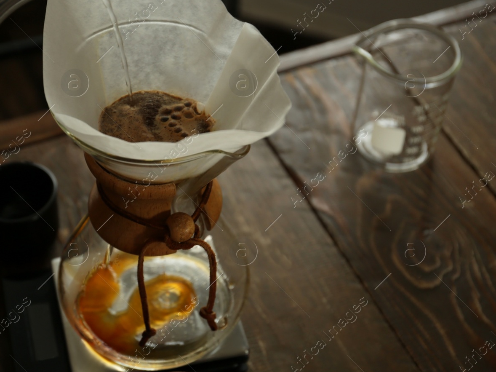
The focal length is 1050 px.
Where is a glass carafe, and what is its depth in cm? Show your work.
Position in the image: (163, 270)
Endpoints: (143, 369), (161, 161)
Size in pixels = sqrt((161 - 143)**2 + (369 - 161)**2) = 209 px
True size ~ 15.3 cm
Distance from the camera = focal length * true size / size in pixels = 1050 * 15.3 / 209 = 76.9 cm
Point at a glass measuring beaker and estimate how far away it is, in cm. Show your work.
Position in the image: (404, 91)
Endpoints: (389, 170), (414, 21)
Size in pixels = sqrt((414 - 389)**2 + (170 - 21)**2) = 151 px
True size ~ 13.6 cm
Distance from the camera = focal length * true size / size in pixels = 1050 * 13.6 / 151 = 94.6 cm
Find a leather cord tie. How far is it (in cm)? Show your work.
Position in the image: (174, 240)
Endpoints: (97, 181), (212, 330)
Size in pixels = sqrt((212 - 97)**2 + (330 - 181)**2) = 188 px
True size ~ 12.6 cm
Distance from the camera = focal length * true size / size in pixels = 1050 * 12.6 / 188 = 70.4 cm
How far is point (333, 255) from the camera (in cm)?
84.9
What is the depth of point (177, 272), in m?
0.80
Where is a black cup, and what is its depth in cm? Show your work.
Position in the image: (17, 211)
Endpoints: (16, 261), (19, 162)
Size in pixels = sqrt((19 - 16)**2 + (261 - 162)**2) = 99 px
True size ~ 7.9 cm
Distance from the camera = focal length * true size / size in pixels = 1050 * 7.9 / 99 = 83.8 cm
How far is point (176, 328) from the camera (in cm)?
76.4
